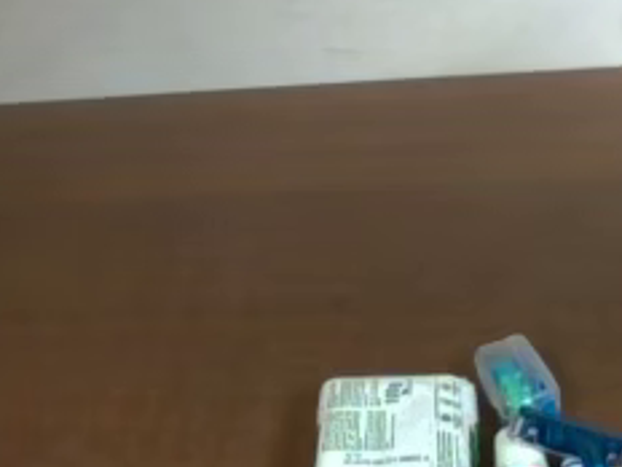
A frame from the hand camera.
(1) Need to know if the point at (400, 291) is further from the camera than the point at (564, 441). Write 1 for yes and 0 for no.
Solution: 1
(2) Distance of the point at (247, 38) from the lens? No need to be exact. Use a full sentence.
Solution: The point at (247, 38) has a depth from the camera of 61 cm.
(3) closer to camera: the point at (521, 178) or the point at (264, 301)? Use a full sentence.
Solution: Between the point at (521, 178) and the point at (264, 301), the one that comes first in depth is the point at (264, 301).
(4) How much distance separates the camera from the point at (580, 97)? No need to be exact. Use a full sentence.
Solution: The image puts the point at (580, 97) at a depth of 57 cm.
